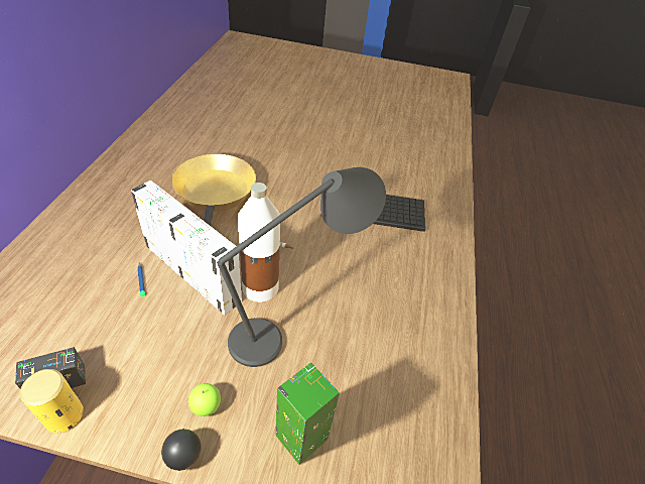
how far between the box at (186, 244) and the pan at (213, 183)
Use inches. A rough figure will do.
approx. 17 in
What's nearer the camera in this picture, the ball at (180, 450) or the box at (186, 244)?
the ball
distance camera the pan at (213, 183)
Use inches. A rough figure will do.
approx. 53 in
